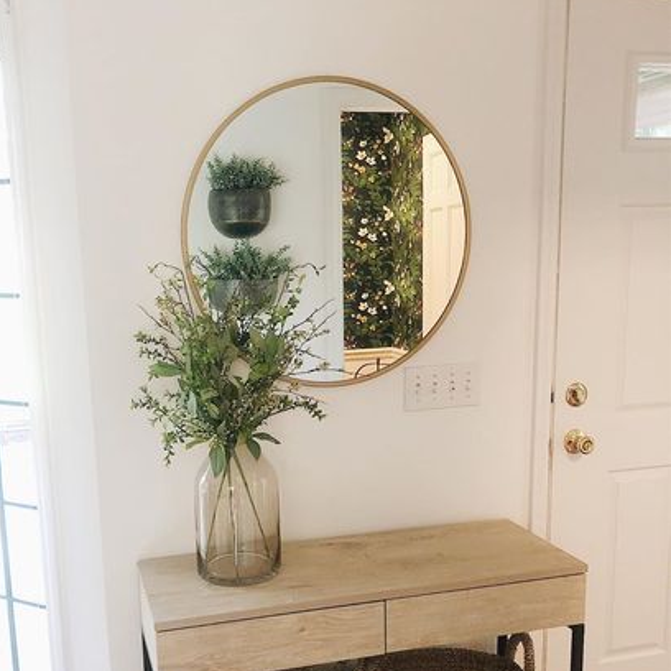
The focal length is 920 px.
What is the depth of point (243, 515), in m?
2.148
